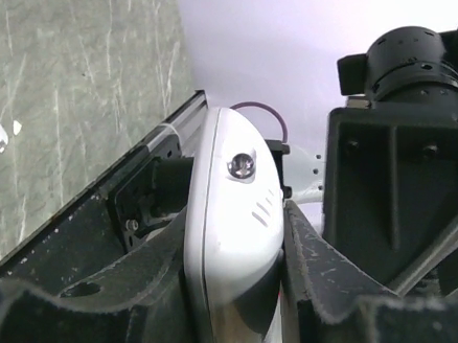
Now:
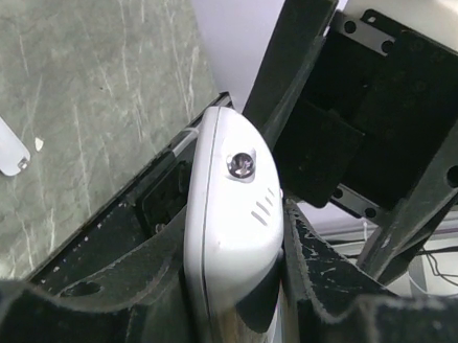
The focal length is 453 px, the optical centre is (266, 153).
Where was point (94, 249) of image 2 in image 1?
[64, 241]
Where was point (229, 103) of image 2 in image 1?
[204, 101]
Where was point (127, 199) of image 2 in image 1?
[99, 191]
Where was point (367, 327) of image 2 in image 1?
on the gripper
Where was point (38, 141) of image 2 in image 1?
[16, 124]
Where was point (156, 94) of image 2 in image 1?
[136, 86]
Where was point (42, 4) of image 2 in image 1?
out of view
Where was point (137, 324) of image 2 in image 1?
on the gripper
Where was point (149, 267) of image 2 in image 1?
on the gripper
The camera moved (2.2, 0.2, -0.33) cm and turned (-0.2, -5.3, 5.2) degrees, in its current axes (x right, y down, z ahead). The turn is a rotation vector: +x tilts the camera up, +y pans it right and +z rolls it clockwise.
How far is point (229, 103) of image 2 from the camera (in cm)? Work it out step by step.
Match in image 1: (204, 101)
Lens distortion: small
Without the rotation = (204, 101) rotated by (0.2, 5.3, -5.2) degrees = (242, 104)
Shift in x = 242 - 229 = 13 px
Pixels from centre = 242 - 266 = -24 px
Depth = (focal length * move right - pixels from centre * move ahead) / shift = (453 * 2.2 - (-24) * (-0.33)) / 13 = (996.6 - 7.92) / 13 = 988.68 / 13 = 76.1 cm
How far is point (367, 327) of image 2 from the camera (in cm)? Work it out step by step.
Match in image 1: it moves with the camera, so can't triangulate
Depth: about 3.8 cm
